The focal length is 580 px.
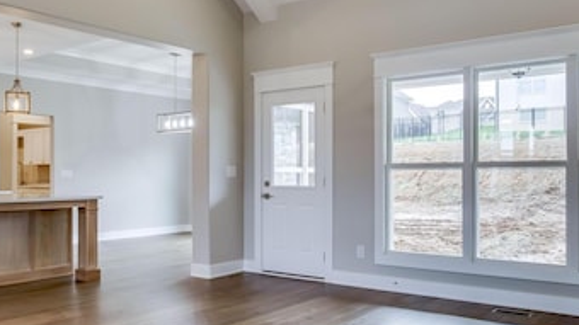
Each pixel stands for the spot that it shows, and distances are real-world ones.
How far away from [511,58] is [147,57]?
204 inches

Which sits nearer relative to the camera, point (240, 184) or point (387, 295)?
point (387, 295)

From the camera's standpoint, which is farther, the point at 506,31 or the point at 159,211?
the point at 159,211

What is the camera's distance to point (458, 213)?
17.4 ft

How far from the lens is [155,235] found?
32.7ft

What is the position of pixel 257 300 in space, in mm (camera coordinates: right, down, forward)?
(-282, 1187, 4967)

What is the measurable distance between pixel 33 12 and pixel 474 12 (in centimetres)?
365

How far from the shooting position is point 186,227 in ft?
35.9

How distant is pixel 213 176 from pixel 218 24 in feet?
5.36

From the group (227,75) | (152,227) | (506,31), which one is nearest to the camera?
(506,31)

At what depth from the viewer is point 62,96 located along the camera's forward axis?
859 centimetres

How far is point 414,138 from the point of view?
5.50 m

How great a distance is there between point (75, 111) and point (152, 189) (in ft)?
6.93

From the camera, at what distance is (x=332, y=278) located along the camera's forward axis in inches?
230

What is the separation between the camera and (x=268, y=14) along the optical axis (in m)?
6.22

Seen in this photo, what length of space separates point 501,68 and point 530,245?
148 centimetres

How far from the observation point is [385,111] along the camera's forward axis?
5.61 m

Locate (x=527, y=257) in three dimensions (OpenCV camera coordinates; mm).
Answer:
(1907, 778, 4981)

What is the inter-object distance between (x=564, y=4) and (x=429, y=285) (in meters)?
2.56

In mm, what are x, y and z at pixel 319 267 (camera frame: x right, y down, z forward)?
(285, 1076, 5960)

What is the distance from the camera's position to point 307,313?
4.54 m

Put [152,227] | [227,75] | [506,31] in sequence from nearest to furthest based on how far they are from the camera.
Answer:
[506,31], [227,75], [152,227]

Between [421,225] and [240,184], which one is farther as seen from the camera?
[240,184]
